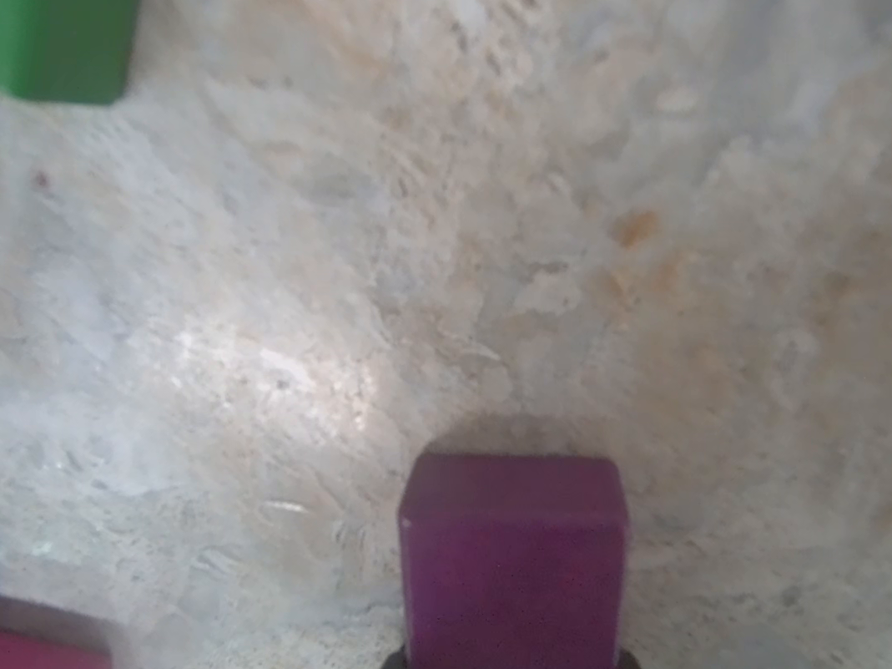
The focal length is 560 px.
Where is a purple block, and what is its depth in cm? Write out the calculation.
Position in the image: (511, 524)
Endpoints: (408, 640), (617, 640)
Span in the image = 617 - 408 = 209 px
Physical span ≈ 2.8 cm
Distance from the camera = focal length · physical span / span in the image = 560 · 2.8 / 209 = 7.5 cm
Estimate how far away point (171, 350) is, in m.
0.08
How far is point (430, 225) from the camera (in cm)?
7.3
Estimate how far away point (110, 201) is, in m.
0.07
